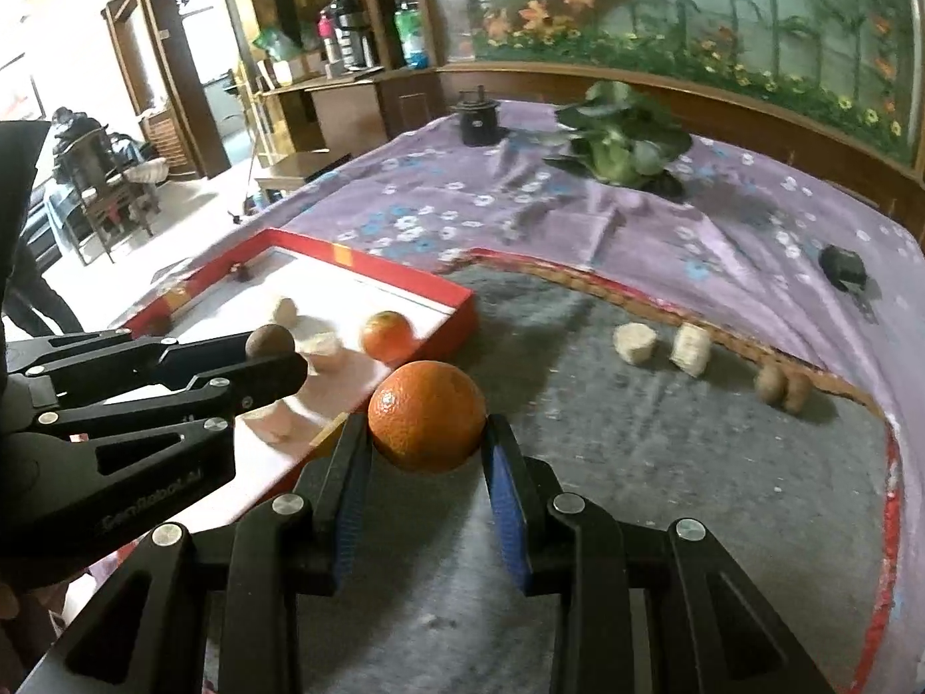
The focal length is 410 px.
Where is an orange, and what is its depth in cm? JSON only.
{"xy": [428, 412], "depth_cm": 10.6}
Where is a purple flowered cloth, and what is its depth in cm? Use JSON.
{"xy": [735, 253], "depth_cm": 28.2}
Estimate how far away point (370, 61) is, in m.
1.56
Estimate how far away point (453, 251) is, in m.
0.36
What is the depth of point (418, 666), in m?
0.13
